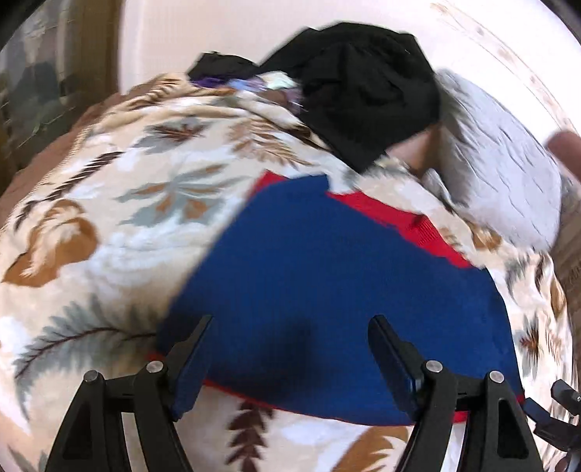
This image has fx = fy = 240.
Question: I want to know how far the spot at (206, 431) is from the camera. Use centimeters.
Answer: 11.2 cm.

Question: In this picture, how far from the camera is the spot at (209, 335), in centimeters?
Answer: 9.4 cm.

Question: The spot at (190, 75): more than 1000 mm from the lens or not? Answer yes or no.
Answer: No.

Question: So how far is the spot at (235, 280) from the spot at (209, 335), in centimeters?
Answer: 8.0 cm.

